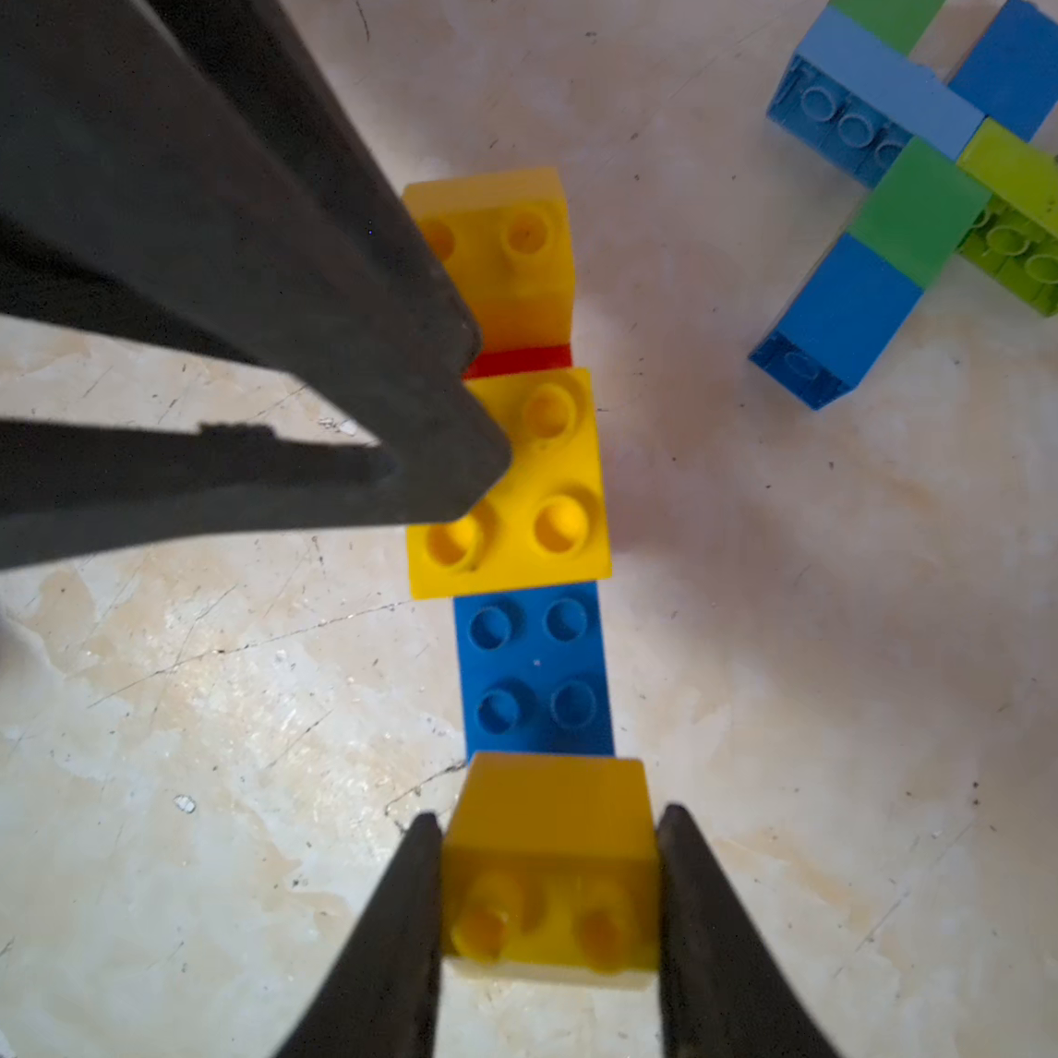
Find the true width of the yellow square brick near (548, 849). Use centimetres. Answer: 3 centimetres
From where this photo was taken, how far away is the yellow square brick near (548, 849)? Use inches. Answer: 3 inches
